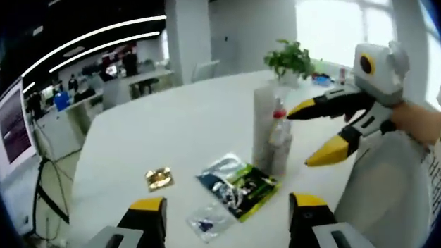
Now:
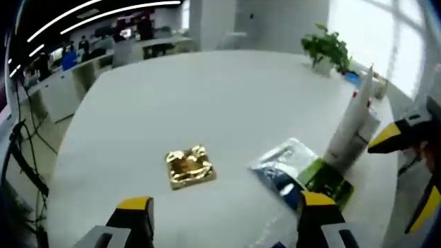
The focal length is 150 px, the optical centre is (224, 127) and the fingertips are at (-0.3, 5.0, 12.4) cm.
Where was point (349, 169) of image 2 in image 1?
[273, 169]
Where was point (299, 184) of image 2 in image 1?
[226, 182]
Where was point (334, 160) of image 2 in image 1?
[258, 164]
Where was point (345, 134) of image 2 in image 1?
[257, 143]
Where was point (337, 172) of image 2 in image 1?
[264, 173]
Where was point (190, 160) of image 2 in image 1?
[159, 175]
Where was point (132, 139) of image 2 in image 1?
[125, 166]
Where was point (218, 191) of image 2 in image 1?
[175, 191]
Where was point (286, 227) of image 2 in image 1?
[213, 210]
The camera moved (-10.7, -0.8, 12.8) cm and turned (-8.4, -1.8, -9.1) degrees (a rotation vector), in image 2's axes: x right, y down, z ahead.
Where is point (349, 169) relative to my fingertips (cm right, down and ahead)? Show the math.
In image 1: (273, 169)
Lens distortion: too large to triangulate
Estimated depth ~ 18.0 cm
Right of the camera ~ 20.9 cm
Down from the camera ~ 7.1 cm
Offset = (right, down, depth) - fingertips = (20.9, 7.1, 18.0) - (-0.3, 5.0, 12.4) = (21.2, 2.1, 5.6) cm
If I closed now, would that point be between the fingertips? no
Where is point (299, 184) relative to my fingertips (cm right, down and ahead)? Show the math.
In image 1: (226, 182)
Lens distortion: too large to triangulate
Estimated depth ~ 18.4 cm
Right of the camera ~ 10.7 cm
Down from the camera ~ 8.1 cm
Offset = (right, down, depth) - fingertips = (10.7, 8.1, 18.4) - (-0.3, 5.0, 12.4) = (11.0, 3.1, 6.0) cm
If I closed now, would that point be between the fingertips? no
